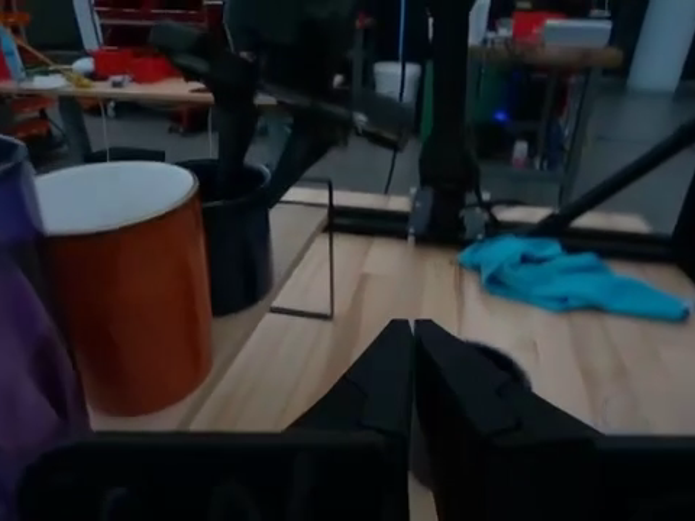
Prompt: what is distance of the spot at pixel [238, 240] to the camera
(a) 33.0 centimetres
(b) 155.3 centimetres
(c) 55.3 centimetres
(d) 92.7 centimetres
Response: a

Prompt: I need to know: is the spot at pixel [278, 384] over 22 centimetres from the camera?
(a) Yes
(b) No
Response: a

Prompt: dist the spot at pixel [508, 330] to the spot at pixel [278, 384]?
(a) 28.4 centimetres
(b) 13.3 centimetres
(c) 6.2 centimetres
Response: a

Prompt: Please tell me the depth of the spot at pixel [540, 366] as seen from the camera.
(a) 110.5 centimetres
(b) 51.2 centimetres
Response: b

